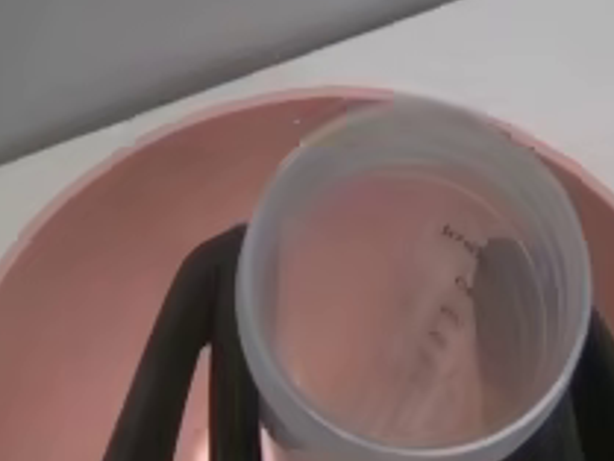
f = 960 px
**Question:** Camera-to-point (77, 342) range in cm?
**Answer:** 21.1 cm

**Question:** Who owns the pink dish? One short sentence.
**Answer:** I can't tell from the photo who owns it.

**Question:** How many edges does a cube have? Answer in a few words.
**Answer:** Twelve edges

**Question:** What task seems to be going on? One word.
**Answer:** Grasping

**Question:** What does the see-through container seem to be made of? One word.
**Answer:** Plastic

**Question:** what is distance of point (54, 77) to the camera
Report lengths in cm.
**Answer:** 27.5 cm

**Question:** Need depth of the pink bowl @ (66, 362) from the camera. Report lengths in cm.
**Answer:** 20.8 cm

